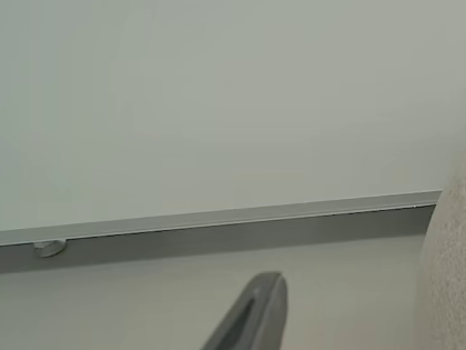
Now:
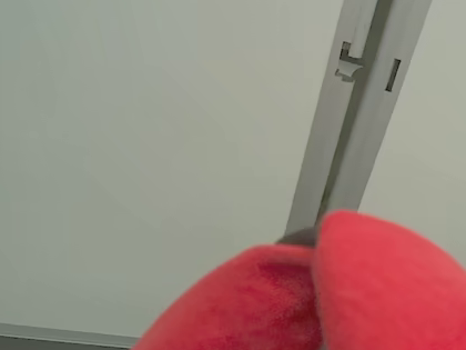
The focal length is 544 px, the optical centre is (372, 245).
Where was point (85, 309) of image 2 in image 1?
[306, 177]
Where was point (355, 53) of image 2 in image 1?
out of view
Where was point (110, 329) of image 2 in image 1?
[336, 195]
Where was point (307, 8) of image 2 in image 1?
out of view
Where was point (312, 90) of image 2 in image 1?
out of view
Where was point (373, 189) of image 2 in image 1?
out of view
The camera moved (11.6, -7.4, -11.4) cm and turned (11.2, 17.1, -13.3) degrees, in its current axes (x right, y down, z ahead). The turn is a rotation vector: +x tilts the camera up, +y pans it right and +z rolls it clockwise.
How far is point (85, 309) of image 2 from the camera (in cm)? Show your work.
Same point in image 1: (306, 177)
Lens distortion: small
Corrected for the turn = (306, 177) rotated by (-11.2, -17.1, 13.3) degrees = (139, 248)
Shift in y = 248 - 309 = -61 px
Pixels from centre = 248 - 245 = 3 px
Depth = (focal length * move down - pixels from centre * move ahead) / shift = (544 * (-7.4) - 3 * (-11.4)) / (-61) = (-4025.6 - (-34.2)) / (-61) = -3991.4 / (-61) = 65.4 cm
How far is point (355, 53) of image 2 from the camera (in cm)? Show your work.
Same point in image 1: out of view, so can't triangulate
Depth: about 56.5 cm
